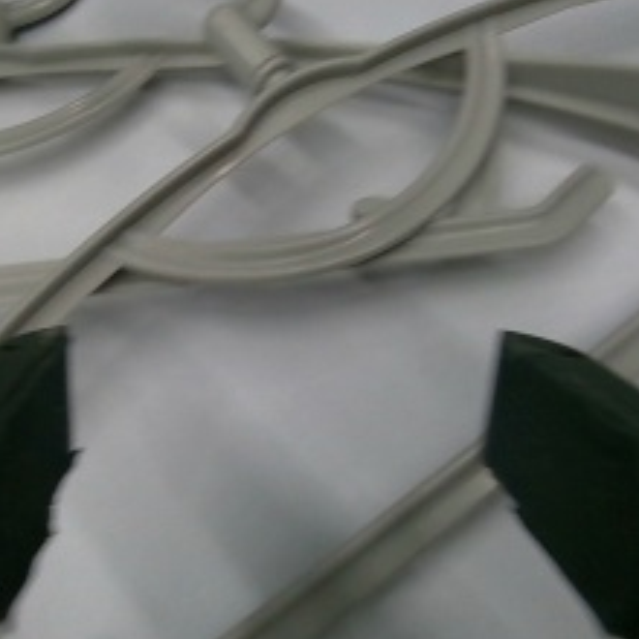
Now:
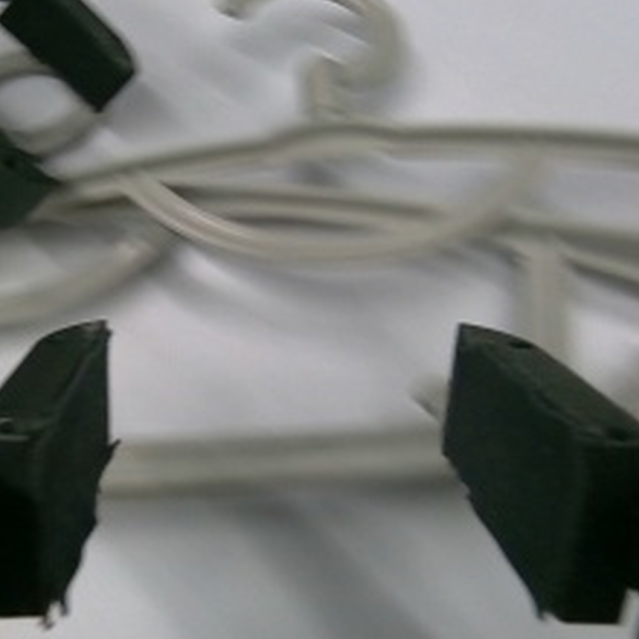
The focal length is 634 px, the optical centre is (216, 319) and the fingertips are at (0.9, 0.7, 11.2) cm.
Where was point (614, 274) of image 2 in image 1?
[540, 106]
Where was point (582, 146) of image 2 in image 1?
[530, 6]
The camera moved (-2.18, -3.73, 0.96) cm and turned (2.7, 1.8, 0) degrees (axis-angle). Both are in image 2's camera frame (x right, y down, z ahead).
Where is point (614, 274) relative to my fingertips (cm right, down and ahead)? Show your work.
In image 1: (540, 106)
Lens distortion: small
With the camera's turn undone = (540, 106) rotated by (-2.7, -1.8, 0) degrees = (511, 142)
Parallax in y = 142 - 274 = -132 px
Pixels from centre = 142 - 319 = -177 px
Depth = (focal length · move down - pixels from centre · move ahead) / parallax = (634 · (-3.73) - (-177) · 0.96) / (-132) = (-2364.82 - (-169.92)) / (-132) = -2194.9 / (-132) = 16.6 cm
Right of the camera = (x - centre x) · depth / focal length = (614 - 216) · 16.6 / 634 = 10.4 cm
Down from the camera = (y - centre y) · depth / focal length = (274 - 319) · 16.6 / 634 = -1.2 cm
Offset = (right, down, depth) - fingertips = (10.4, -1.2, 16.6) - (0.9, 0.7, 11.2) = (9.5, -1.9, 5.4) cm
Between the fingers? no
